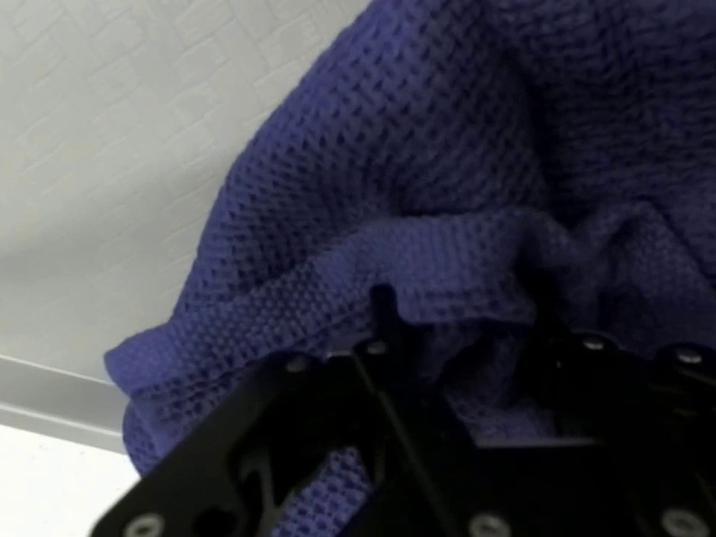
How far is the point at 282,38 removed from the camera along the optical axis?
0.144 metres

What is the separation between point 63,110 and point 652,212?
170mm

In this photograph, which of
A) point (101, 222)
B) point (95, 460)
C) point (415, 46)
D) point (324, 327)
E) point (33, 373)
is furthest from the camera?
point (95, 460)

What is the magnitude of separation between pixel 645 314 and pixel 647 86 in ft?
0.201

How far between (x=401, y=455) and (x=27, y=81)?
0.149 meters

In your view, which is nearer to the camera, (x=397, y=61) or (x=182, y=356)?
(x=397, y=61)

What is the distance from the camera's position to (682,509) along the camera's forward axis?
0.237ft

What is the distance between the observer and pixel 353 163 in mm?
134

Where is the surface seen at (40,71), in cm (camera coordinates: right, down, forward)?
(-9.1, -5.6, 15.4)

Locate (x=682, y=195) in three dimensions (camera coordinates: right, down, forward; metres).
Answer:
(0.088, -0.020, 0.148)

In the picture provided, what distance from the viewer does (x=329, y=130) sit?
0.129 m

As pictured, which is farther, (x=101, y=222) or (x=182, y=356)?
(x=101, y=222)

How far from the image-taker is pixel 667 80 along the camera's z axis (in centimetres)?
13.3

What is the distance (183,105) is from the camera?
15.5 centimetres

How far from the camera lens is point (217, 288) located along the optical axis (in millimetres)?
155

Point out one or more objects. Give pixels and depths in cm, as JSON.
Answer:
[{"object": "purple cloth", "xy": [461, 171], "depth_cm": 13.2}]

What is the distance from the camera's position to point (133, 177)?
16.7 centimetres

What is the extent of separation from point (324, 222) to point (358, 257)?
0.044ft
